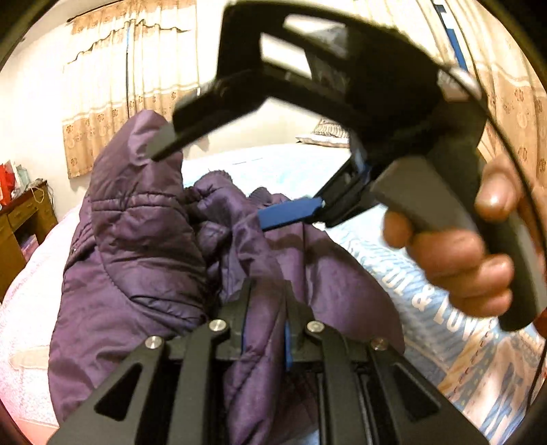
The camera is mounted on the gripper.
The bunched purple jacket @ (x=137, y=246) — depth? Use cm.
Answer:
12.6
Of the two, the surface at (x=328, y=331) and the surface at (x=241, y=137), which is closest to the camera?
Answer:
surface at (x=328, y=331)
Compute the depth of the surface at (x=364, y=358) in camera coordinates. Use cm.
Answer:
6.5
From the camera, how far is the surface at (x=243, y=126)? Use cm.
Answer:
198.3
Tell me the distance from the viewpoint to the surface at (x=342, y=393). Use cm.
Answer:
4.8
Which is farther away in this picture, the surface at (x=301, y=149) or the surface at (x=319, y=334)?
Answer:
surface at (x=301, y=149)
